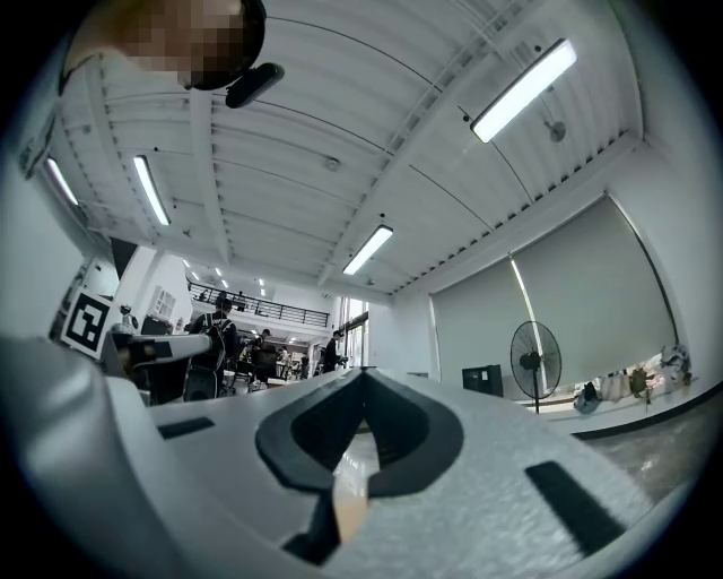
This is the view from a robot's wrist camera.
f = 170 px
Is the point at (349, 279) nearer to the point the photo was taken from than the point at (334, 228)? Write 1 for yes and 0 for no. 0
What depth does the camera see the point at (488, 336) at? The camera is 2.21 m from the point at (488, 336).
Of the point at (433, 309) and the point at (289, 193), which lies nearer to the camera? That would be the point at (289, 193).
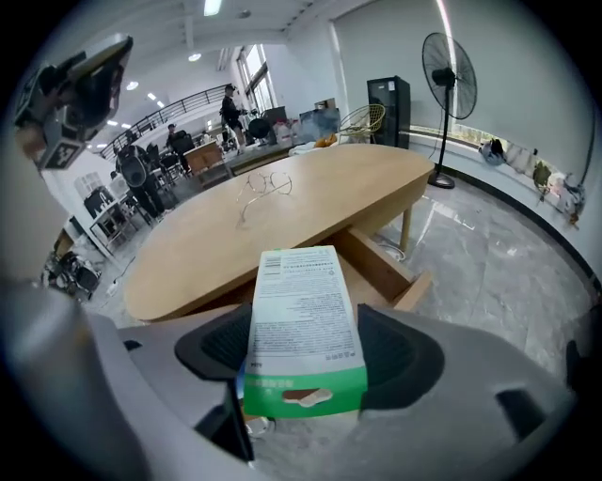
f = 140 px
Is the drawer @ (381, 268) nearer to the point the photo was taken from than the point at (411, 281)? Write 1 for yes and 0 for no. 0
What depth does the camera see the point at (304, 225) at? The camera is 0.19 m from the point at (304, 225).
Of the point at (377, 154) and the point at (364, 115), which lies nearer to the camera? That would be the point at (377, 154).
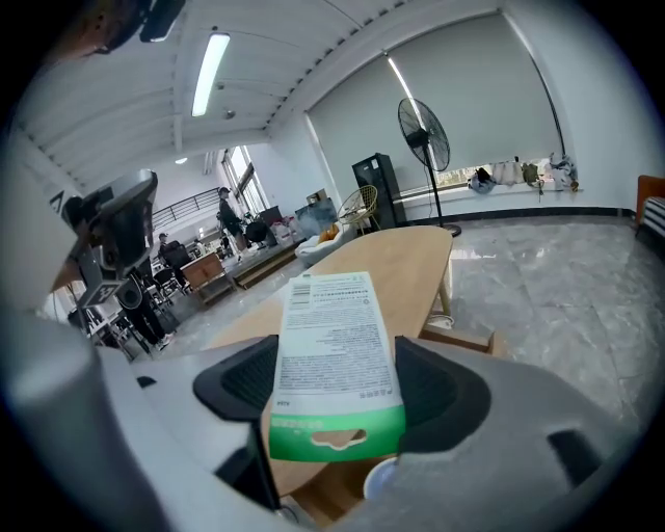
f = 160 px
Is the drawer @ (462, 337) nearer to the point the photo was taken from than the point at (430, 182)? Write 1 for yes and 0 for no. 1
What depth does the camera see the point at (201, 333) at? The camera is 1.40 m from the point at (201, 333).
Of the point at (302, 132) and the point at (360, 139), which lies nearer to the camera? That would be the point at (360, 139).
